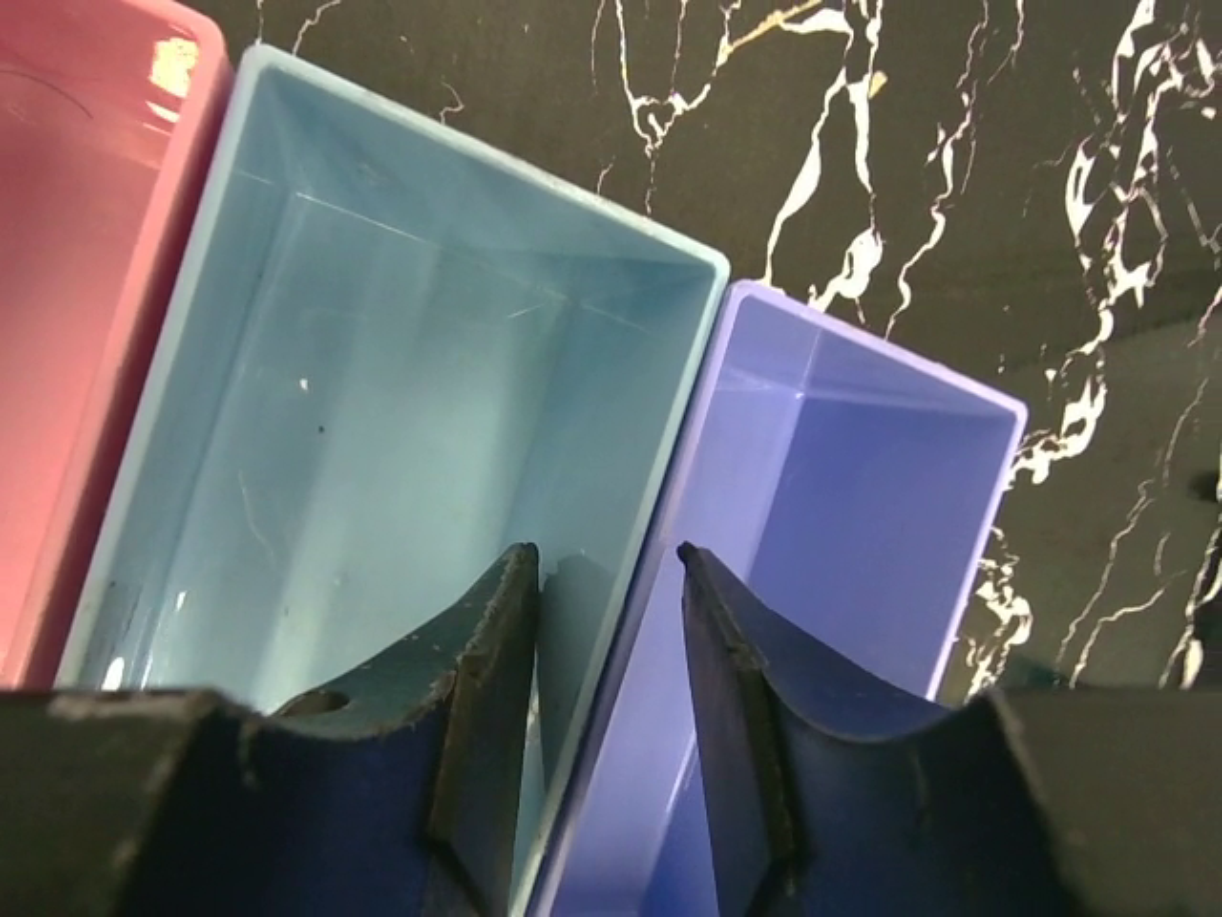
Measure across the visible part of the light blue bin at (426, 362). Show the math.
Physical span ≈ 7.4 cm
Edge pixels: (153, 366), (649, 523)
Span in pixels = √((649 - 153)² + (523 - 366)²) = 520 px
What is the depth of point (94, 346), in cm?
14.9
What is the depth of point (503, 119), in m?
0.175
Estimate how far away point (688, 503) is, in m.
0.202
